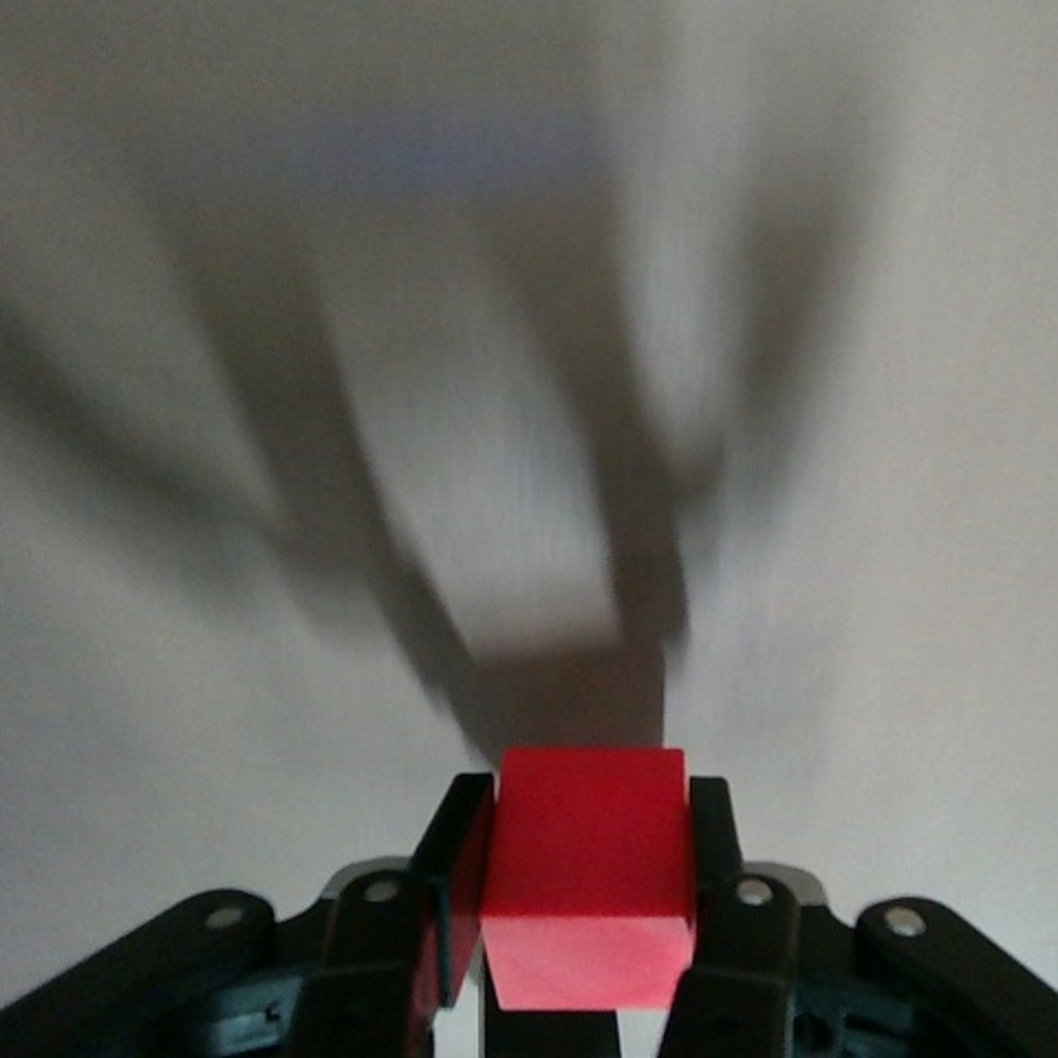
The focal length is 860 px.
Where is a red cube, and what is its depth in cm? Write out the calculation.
Position in the image: (589, 876)
Edge pixels: (587, 748), (587, 1008)
Size in the image = 1008 - 748 = 260 px
Physical size ≈ 4.6 cm
Distance = focal length · physical size / size in the image = 860 · 4.6 / 260 = 15.2 cm
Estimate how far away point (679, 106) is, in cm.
10.6
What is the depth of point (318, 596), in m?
0.149
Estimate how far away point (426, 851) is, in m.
0.131
